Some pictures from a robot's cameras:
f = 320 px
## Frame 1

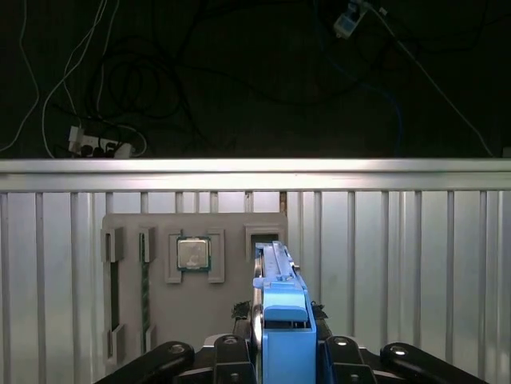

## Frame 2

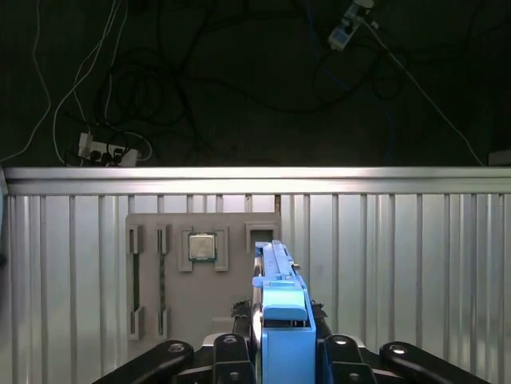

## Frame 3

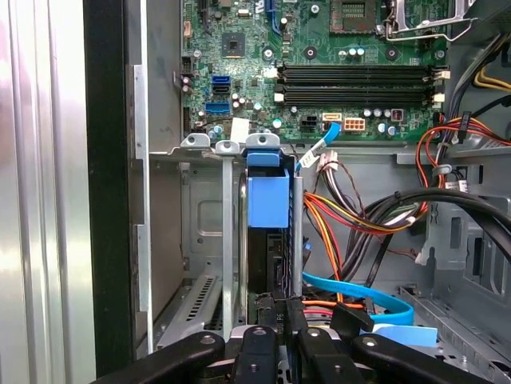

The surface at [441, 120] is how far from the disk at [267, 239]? Estimated: 21.6 cm.
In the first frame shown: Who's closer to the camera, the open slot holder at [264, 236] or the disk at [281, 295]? The disk, by the look of it.
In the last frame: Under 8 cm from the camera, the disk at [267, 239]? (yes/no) No
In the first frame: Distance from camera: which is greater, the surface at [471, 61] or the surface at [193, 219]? The surface at [471, 61] sits farther back.
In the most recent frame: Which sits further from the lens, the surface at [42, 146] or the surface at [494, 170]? The surface at [42, 146], I'd say.
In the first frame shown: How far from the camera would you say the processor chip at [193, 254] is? It's about 34.1 cm away.
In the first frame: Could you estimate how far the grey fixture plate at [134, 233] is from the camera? I'd estimate 34.3 cm.
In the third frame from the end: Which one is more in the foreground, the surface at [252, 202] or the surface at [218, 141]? It looks like the surface at [252, 202] is nearer.
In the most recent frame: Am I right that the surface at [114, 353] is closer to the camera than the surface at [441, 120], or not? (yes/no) Yes
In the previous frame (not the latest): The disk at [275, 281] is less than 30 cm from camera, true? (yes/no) Yes
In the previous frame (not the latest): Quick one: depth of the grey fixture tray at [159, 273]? The depth is 40.9 cm.
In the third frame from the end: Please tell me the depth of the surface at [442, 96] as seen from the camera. Around 119.5 cm.
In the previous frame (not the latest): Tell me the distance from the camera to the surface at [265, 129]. I'd estimate 124.8 cm.
